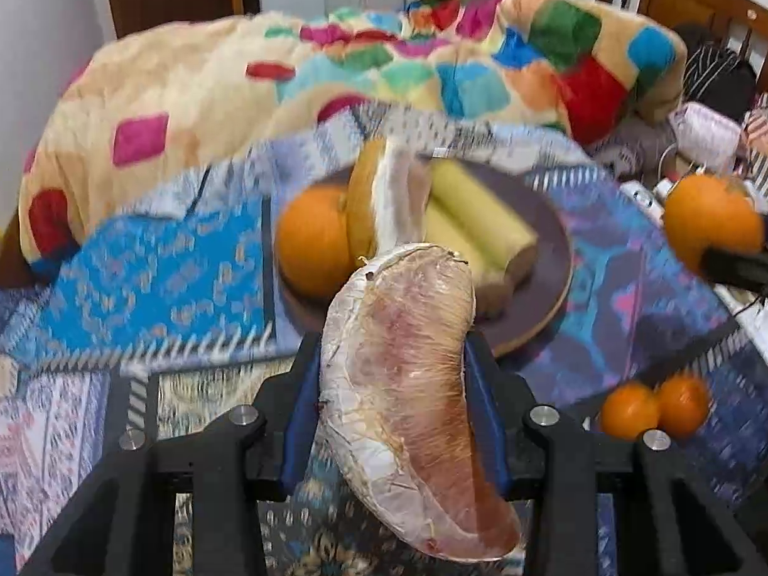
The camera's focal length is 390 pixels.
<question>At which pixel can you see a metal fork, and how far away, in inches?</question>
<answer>No metal fork in this image.</answer>
<question>Is an orange visible? Yes or no?</question>
<answer>Yes.</answer>
<question>Where in the image do you see a patterned bedspread, and how far from the camera (in inches)?</question>
<answer>(175, 273), 9.7in</answer>
